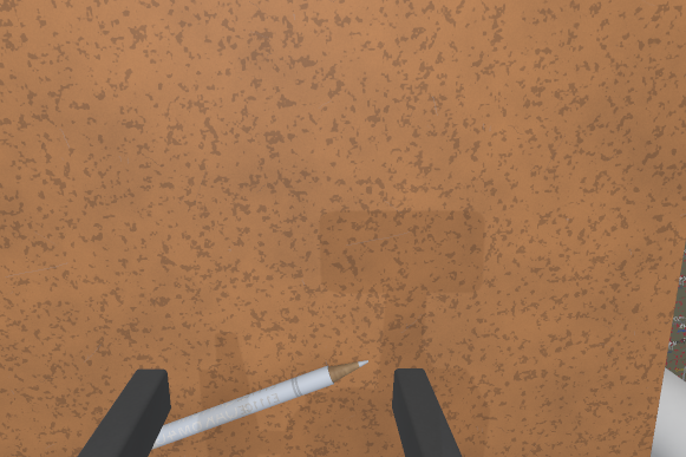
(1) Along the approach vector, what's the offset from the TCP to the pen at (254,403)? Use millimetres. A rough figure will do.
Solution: 83
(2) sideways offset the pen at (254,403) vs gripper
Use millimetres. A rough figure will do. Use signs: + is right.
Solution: -23
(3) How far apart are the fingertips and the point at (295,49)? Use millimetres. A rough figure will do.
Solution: 153
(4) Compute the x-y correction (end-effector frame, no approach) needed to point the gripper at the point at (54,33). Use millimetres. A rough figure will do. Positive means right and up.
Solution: -107, +127
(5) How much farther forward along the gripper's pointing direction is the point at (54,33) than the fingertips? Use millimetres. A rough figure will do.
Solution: 94
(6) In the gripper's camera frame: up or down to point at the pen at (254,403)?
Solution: down
